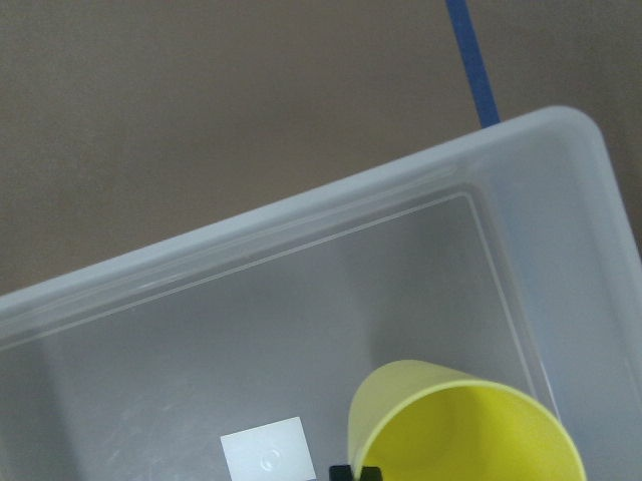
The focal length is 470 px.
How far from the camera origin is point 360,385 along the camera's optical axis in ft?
0.829

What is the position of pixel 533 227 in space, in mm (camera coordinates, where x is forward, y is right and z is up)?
(246, 112, 8)

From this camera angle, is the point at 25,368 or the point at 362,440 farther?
the point at 25,368

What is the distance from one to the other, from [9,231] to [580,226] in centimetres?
31.0

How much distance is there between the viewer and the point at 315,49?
25.1cm

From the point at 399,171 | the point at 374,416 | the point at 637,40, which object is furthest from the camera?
the point at 637,40

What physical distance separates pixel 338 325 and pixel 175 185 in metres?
0.117

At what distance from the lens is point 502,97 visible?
0.247 meters

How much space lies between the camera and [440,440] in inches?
9.31

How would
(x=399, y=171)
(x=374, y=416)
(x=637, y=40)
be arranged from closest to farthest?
(x=399, y=171)
(x=374, y=416)
(x=637, y=40)

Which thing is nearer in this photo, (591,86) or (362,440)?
(362,440)

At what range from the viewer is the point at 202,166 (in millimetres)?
255

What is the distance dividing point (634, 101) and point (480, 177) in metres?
0.089

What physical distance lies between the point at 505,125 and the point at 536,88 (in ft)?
0.387

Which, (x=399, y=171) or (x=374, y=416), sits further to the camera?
(x=374, y=416)

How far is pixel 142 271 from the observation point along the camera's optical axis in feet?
0.836

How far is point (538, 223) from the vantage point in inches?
9.68

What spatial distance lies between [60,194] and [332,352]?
17.4 centimetres

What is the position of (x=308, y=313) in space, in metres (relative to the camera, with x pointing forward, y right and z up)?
(0.253, -0.007, -0.038)

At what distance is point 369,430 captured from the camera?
0.178 m

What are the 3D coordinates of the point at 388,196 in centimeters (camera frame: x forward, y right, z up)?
(24.9, 3.6, 2.5)

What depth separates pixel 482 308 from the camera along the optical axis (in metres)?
0.248

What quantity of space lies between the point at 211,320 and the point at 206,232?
10.5cm
